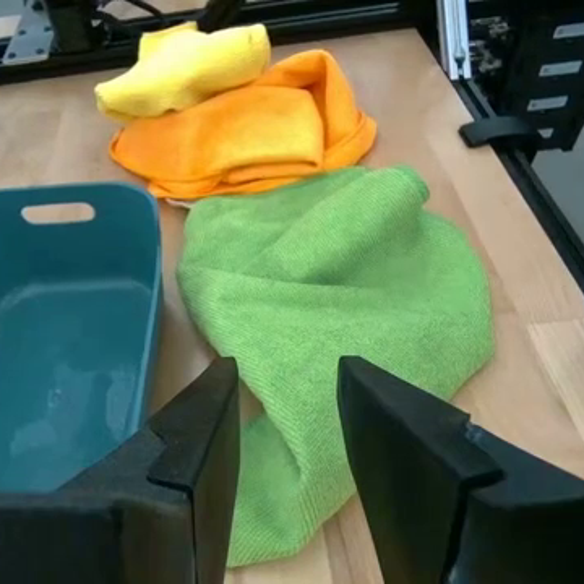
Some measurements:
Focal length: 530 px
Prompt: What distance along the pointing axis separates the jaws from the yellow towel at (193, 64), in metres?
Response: Still 0.341 m.

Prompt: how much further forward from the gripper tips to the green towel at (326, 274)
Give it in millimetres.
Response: 209 mm from the fingertips.

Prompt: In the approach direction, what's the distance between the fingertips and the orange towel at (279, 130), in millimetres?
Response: 342 mm from the fingertips.

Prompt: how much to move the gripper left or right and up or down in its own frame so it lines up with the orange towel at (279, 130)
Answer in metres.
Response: In the gripper's own frame, pointing the fingers straight at the orange towel at (279, 130) calls for a shift of 0.020 m to the right and 0.038 m up.

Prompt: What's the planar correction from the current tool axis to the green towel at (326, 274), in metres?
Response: The sideways and vertical offset from the gripper's axis to the green towel at (326, 274) is 0.042 m to the right and 0.041 m down.

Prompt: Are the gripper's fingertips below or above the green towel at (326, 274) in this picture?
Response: The gripper's fingertips appear below the green towel at (326, 274) in the picture.

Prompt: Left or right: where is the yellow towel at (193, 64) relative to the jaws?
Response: I'd say left.

